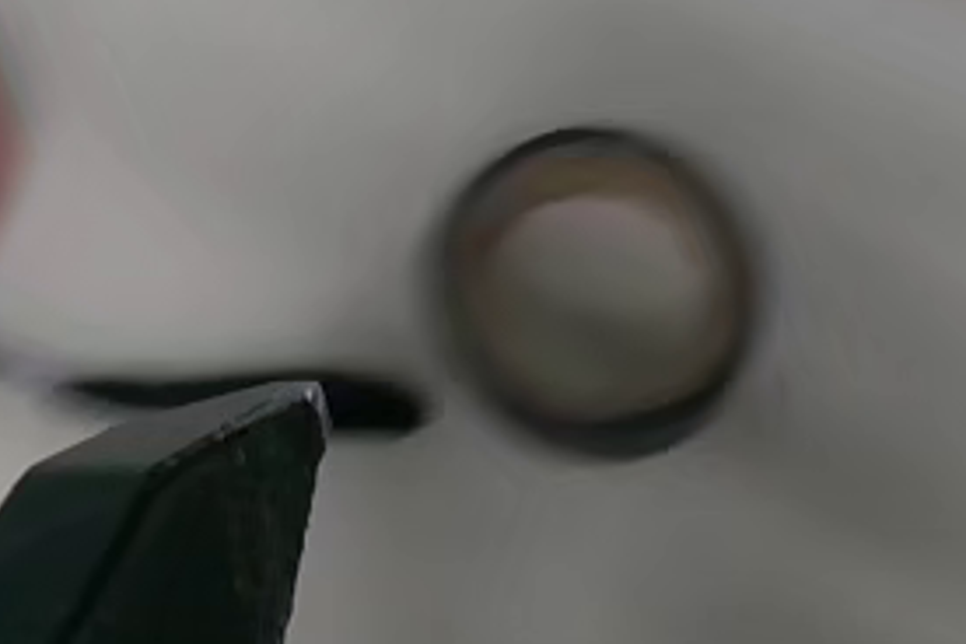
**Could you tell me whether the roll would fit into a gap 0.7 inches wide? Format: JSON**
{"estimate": false}

